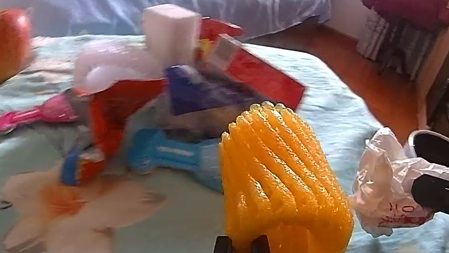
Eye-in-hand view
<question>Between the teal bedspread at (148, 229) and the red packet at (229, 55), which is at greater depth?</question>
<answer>The red packet</answer>
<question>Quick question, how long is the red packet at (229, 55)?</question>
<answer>79 mm</answer>
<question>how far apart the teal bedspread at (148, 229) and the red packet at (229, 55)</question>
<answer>141 mm</answer>
